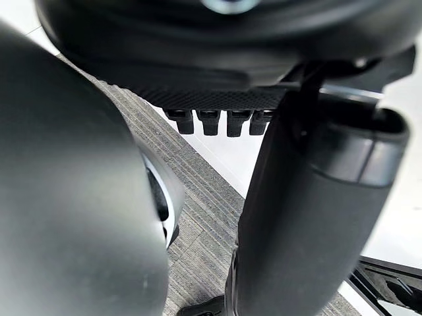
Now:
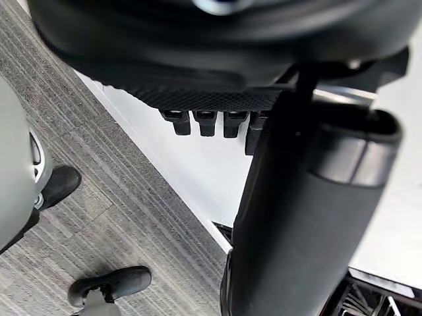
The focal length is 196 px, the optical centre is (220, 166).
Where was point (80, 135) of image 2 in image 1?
[170, 168]
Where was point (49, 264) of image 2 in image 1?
hidden
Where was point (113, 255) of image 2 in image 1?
[210, 282]
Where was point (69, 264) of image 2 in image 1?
[173, 292]
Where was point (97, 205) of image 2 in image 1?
[190, 232]
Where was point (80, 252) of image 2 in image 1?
[181, 280]
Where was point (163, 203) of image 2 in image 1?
hidden
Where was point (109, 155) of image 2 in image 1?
[194, 184]
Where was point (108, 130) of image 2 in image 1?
[191, 160]
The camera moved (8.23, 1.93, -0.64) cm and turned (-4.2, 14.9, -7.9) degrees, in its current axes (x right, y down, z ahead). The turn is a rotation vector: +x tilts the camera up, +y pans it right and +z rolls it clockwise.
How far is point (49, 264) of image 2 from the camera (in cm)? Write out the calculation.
Match in image 1: hidden, so can't triangulate
Depth ≈ 47.3 cm
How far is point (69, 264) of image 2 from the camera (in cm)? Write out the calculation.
Match in image 1: (173, 292)
Lens distortion: small
With the camera's turn undone = (173, 292) rotated by (4.2, -14.9, 7.9) degrees = (100, 274)
Disparity in x = 100 - 69 = 31 px
Pixels from centre = 100 - 220 = -120 px
Depth = (focal length × move right - pixels from centre × move ahead) / disparity = (196 × 8.23 - (-120) × (-0.64)) / 31 = (1613.08 - 76.8) / 31 = 1536.28 / 31 = 49.6 cm
